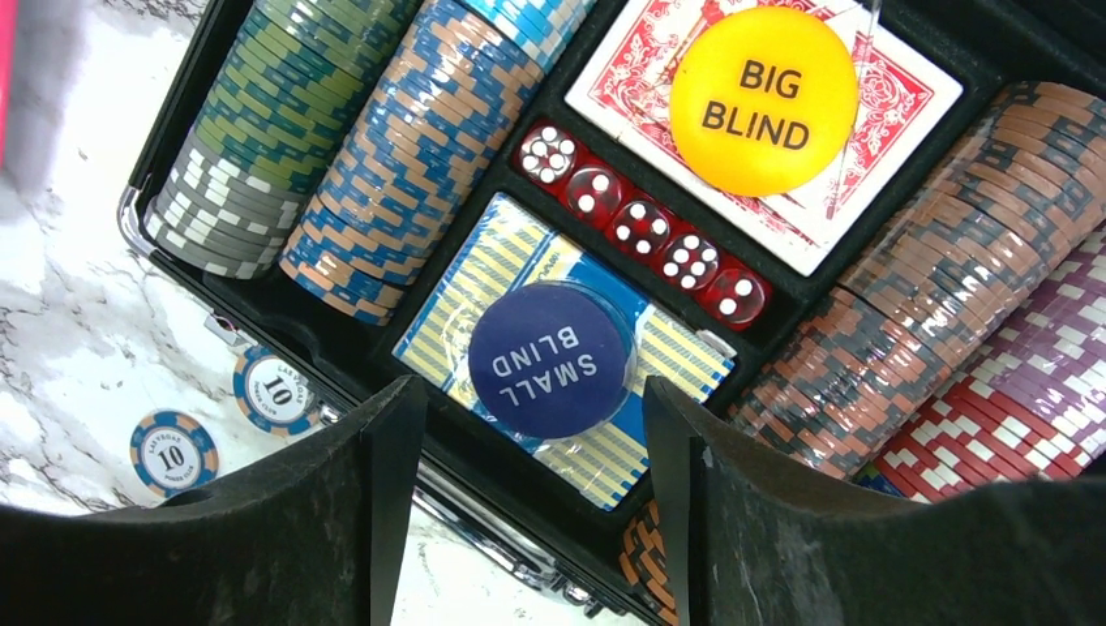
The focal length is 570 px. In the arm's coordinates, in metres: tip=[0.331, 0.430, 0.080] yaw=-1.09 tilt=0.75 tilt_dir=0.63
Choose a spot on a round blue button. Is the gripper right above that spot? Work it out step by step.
Round blue button: pixel (551, 348)
Going straight down, the gripper lands at: (549, 369)
Error right in the picture ~ 0.000 m
Error up in the picture ~ 0.007 m
Picture right, in the arm's axes = (cos(yaw), sin(yaw)) = (cos(-1.09), sin(-1.09)) = (0.462, -0.887)
Picture up, in the arm's axes = (-sin(yaw), cos(yaw)) = (0.887, 0.462)
Move = error right * picture right + error up * picture up = 0.000 * (0.462, -0.887) + 0.007 * (0.887, 0.462) = (0.006, 0.003) m
Goal = tip + move = (0.331, 0.430) + (0.006, 0.003) = (0.337, 0.433) m
Length of the move = sqrt(0.006**2 + 0.003**2) = 0.007 m
Lined up (within 0.02 m)? 0.007 < 0.02, so yes
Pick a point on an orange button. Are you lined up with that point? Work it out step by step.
Orange button: pixel (766, 91)
Going straight down, the gripper lands at: (549, 369)
Error right in the picture ~ 0.059 m
Error up in the picture ~ 0.077 m
Picture right, in the arm's axes = (cos(yaw), sin(yaw)) = (cos(-1.09), sin(-1.09)) = (0.462, -0.887)
Picture up, in the arm's axes = (-sin(yaw), cos(yaw)) = (0.887, 0.462)
Move = error right * picture right + error up * picture up = 0.059 * (0.462, -0.887) + 0.077 * (0.887, 0.462) = (0.096, -0.017) m
Goal = tip + move = (0.331, 0.430) + (0.096, -0.017) = (0.427, 0.413) m
Length of the move = sqrt(0.096**2 + (-0.017)**2) = 0.097 m
Lined up (within 0.02 m)? 0.097 >= 0.02, so no
